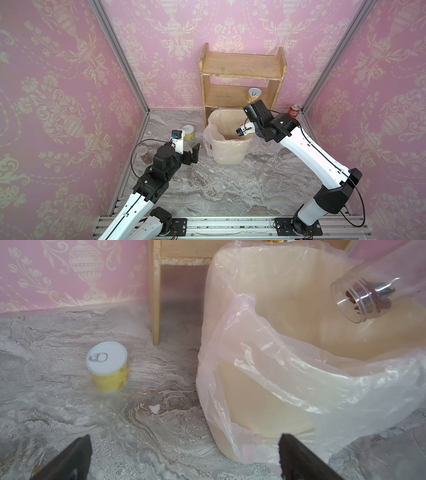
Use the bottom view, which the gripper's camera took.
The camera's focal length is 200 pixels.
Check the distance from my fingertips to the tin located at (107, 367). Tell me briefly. Distance from the claw tips to the tin located at (107, 367) is estimated at 298mm.
